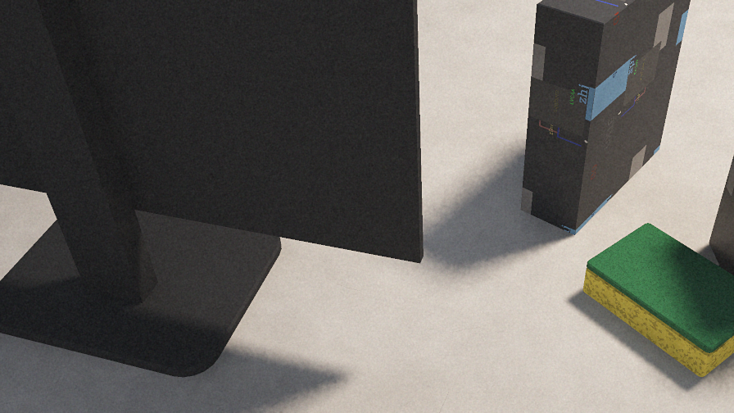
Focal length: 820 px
Measured in 3D, the distance from the spot at pixel 106,245 to the sponge at 667,296 is 42.9 centimetres.
The spot at pixel 28,179 appears at a camera distance of 65.8 centimetres.
The spot at pixel 113,52 appears at a camera distance of 54.0 centimetres.
The camera is separated from the sponge at 667,296 by 60.9 centimetres.
Of the spot at pixel 200,229 and the box at 595,101, nearest the camera position is the box at 595,101.
